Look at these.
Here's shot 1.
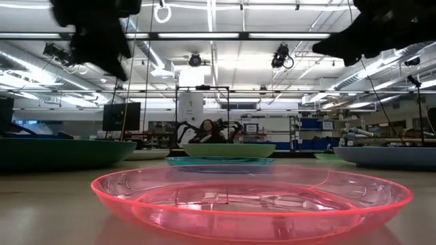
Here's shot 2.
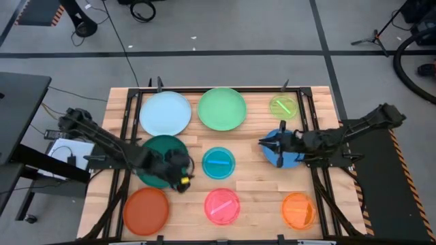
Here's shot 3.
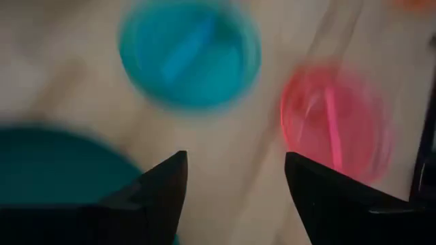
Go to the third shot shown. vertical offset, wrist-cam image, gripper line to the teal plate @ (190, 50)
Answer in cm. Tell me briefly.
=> Just 4.9 centimetres up.
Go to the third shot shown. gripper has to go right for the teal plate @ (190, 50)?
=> nope
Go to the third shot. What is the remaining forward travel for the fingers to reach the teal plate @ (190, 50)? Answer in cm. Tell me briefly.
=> That'd be 16.4 centimetres.
